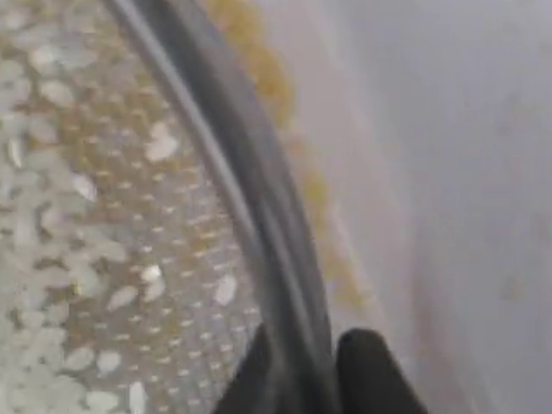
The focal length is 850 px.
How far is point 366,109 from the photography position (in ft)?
0.540

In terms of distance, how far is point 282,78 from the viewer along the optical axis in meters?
0.166

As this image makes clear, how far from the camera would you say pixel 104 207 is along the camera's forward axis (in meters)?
0.137

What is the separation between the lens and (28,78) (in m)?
0.135

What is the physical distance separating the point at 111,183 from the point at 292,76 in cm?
4.7

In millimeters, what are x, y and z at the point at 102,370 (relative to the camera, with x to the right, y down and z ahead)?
(-28, 27, 141)

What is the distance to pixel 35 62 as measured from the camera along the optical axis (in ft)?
0.441

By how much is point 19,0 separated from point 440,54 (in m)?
0.078

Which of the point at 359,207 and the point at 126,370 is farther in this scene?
the point at 359,207

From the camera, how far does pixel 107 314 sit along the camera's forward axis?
0.140 m

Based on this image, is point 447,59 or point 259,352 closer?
point 259,352

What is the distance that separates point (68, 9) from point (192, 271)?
45 mm

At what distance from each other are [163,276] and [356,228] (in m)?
0.045

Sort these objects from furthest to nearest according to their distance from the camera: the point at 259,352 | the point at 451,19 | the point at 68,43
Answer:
1. the point at 451,19
2. the point at 68,43
3. the point at 259,352

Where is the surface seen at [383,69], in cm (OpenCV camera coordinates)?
(2.1, -2.7, 16.4)

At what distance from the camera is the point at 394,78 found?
0.540 ft

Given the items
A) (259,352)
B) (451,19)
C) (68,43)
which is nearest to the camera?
(259,352)

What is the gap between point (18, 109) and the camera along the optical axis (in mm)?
136

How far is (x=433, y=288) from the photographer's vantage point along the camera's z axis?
0.166 metres

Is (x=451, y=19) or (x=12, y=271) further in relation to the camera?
(x=451, y=19)

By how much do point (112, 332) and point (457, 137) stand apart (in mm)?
75

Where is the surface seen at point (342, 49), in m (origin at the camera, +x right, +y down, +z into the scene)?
(0.013, -0.031, 0.164)

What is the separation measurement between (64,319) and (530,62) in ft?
0.320
